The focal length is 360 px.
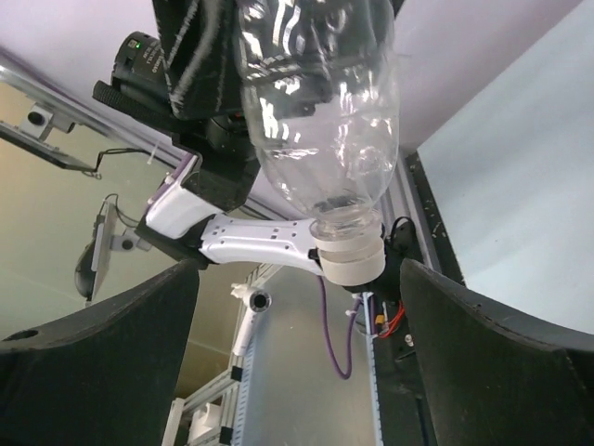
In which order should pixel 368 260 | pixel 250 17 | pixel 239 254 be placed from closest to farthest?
pixel 250 17, pixel 368 260, pixel 239 254

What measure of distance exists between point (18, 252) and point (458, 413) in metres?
1.600

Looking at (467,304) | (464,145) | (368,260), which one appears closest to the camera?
(467,304)

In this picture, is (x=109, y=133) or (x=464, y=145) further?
(x=109, y=133)

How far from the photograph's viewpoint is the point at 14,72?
0.612 meters

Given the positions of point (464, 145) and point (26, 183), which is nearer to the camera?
point (464, 145)

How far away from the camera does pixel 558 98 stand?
1.434 ft

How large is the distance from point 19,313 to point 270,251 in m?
1.389

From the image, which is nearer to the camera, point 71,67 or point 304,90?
point 304,90

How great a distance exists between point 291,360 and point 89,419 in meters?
0.615

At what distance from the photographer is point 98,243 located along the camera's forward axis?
0.607 meters

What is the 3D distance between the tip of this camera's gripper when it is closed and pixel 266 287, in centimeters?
77.4

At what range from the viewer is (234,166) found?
31.9cm

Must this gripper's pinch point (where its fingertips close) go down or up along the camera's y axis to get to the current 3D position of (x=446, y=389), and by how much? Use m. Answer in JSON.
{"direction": "down", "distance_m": 0.029}

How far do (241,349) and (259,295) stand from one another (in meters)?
0.127

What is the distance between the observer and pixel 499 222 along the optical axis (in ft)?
1.392

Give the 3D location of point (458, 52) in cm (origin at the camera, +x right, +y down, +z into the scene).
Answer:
(25.2, -27.7, 57.8)

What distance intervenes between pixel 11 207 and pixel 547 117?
5.035ft

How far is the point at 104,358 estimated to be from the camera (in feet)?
0.259

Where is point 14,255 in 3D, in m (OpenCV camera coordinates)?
(-1.032, 0.110, 1.291)

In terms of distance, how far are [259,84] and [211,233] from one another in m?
0.411

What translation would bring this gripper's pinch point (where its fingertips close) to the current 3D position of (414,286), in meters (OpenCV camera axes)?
(0.041, 0.005, -0.021)

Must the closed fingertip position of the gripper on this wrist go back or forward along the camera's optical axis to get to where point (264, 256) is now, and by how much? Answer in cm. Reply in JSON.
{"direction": "forward", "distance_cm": 32.7}

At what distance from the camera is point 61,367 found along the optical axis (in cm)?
6.5

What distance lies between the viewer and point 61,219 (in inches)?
50.88

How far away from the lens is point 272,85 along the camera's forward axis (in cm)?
12.7

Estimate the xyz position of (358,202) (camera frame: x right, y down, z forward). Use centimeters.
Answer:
(2.3, -0.9, 14.3)
